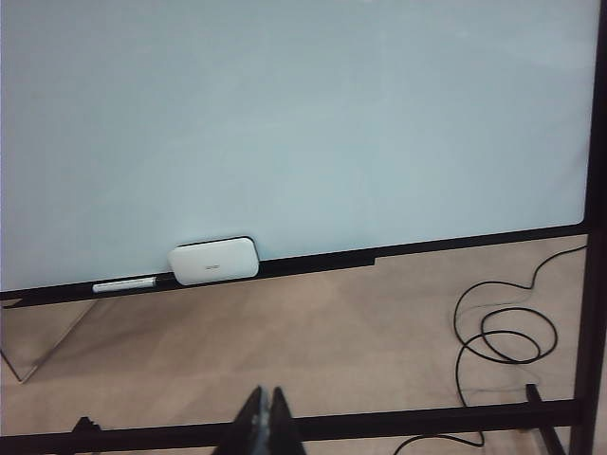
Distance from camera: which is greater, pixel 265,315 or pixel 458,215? Pixel 265,315.
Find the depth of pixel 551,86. Roughly 0.5 metres.
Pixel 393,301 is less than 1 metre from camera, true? No.
